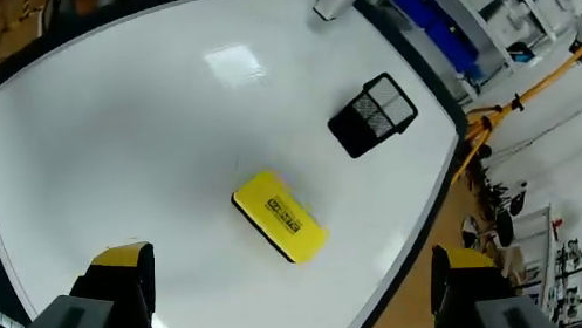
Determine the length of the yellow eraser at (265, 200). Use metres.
Approximately 0.108 metres.
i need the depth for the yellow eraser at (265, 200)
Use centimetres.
Approximately 26.0 centimetres.
